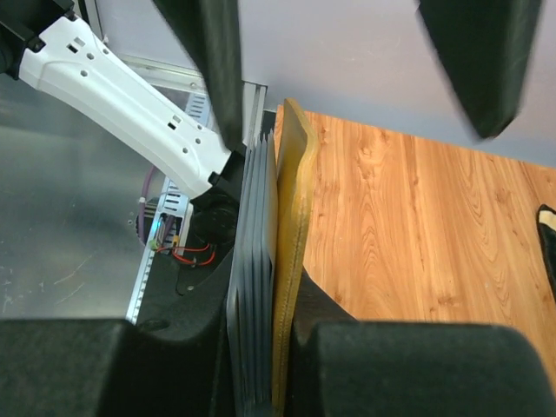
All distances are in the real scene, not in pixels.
The distance separating pixel (x=441, y=274) and pixel (x=167, y=245) is roughly 15.8 inches.
Comparing pixel (x=410, y=259) and pixel (x=271, y=120), the more distant object is pixel (x=271, y=120).
The camera sees pixel (x=288, y=255) at a depth of 3.6 inches.
Pixel (x=441, y=274) and pixel (x=135, y=316) differ in depth, and the closer of them is pixel (x=135, y=316).
The vector from pixel (x=288, y=255) to pixel (x=207, y=380) has a length of 1.5 inches.
